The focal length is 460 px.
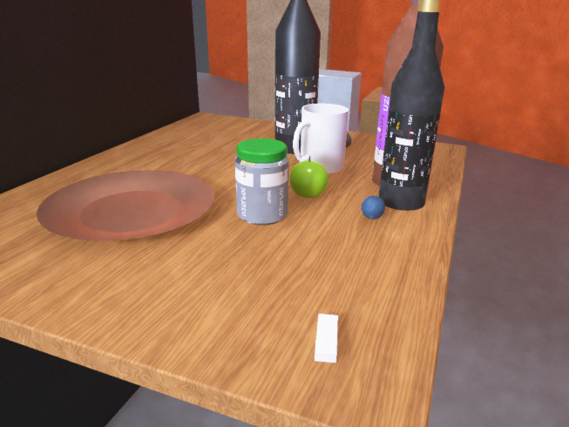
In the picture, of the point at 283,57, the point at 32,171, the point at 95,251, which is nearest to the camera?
the point at 95,251

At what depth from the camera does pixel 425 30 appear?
61.9 centimetres

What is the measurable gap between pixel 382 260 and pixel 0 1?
68.0 centimetres

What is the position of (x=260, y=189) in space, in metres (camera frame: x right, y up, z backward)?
(-0.033, 0.033, -0.632)

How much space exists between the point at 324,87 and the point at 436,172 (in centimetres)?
125.5

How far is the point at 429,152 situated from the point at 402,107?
0.266 feet

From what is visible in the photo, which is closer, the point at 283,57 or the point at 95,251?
the point at 95,251

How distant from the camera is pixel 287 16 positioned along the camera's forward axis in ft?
2.804

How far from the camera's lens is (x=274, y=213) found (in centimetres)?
65.4

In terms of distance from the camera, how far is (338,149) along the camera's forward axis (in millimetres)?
842

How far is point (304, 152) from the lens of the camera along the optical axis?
0.857m

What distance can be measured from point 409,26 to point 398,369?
514mm

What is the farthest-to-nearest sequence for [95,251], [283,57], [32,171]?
1. [283,57]
2. [32,171]
3. [95,251]

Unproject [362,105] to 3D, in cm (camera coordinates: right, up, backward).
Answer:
(46.2, 63.8, -267.9)

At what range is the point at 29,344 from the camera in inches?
18.66

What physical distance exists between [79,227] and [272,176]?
0.272 m

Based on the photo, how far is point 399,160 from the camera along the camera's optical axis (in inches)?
26.92

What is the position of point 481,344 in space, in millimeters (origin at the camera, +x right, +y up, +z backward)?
(609, -405, -1383)

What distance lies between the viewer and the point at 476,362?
1.317 meters

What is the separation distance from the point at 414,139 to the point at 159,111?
66.9cm

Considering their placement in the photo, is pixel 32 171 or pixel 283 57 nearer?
pixel 32 171

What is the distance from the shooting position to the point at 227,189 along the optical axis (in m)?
0.779
